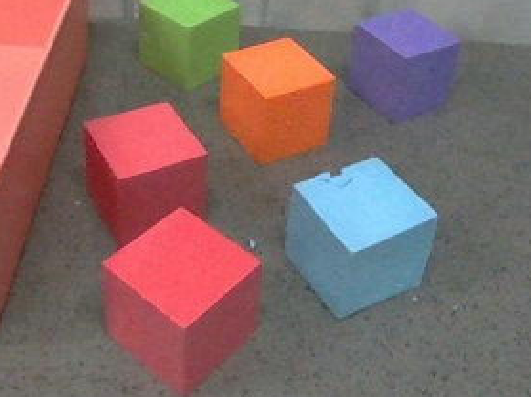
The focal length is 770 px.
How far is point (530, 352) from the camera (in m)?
0.427
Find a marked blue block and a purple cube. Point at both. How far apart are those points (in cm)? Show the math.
Marked blue block: pixel (361, 228), depth ≈ 42.0 cm
Purple cube: pixel (403, 56), depth ≈ 57.5 cm
Difference in the image plane ≈ 11.9 cm
Depth difference = 57.5 − 42.0 = 15.5 cm
Total distance = √(difference in the image plane² + depth difference²) = √(11.9² + 15.5²) = 19.5 cm
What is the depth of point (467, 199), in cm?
53.6
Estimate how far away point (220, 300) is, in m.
0.376
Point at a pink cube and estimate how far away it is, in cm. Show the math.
Location: (182, 289)
Edge pixels: (126, 349), (233, 242)
Apparent size = √((233 − 126)² + (349 − 242)²) = 151 px
Physical size ≈ 8.1 cm
Depth = focal length × physical size / apparent size = 770 × 8.1 / 151 = 41.3 cm
